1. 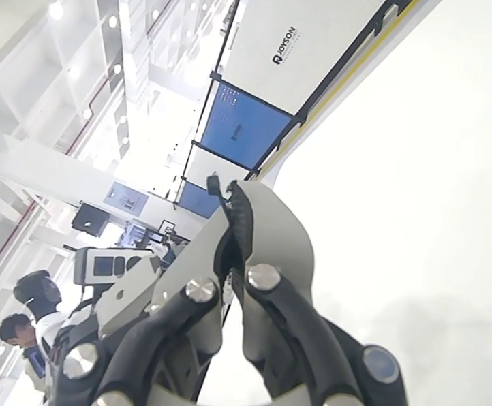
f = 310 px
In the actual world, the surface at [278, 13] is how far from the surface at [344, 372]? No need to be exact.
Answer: Approximately 242 cm
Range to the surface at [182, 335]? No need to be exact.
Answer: Approximately 8 cm
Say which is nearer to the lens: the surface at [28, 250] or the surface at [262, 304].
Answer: The surface at [262, 304]
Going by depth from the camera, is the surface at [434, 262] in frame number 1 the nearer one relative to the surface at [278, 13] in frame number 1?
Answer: Yes
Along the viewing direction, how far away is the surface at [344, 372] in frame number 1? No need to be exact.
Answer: Approximately 6 cm
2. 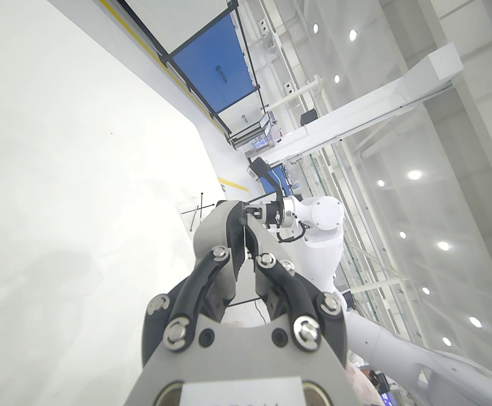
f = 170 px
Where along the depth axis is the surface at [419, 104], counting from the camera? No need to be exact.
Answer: Approximately 241 cm
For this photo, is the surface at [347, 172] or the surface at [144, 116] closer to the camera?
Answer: The surface at [144, 116]
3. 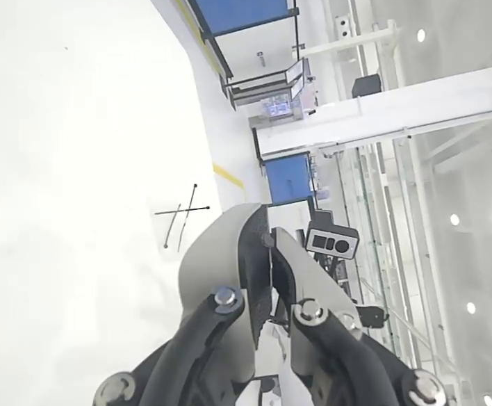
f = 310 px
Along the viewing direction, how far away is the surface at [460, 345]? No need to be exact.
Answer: Approximately 382 cm
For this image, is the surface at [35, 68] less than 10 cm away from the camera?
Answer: No
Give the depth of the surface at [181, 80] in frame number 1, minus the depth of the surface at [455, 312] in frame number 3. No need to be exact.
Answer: 181 cm
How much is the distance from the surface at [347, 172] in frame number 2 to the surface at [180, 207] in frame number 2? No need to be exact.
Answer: Approximately 438 cm
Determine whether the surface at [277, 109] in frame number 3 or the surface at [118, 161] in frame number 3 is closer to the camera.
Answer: The surface at [118, 161] in frame number 3
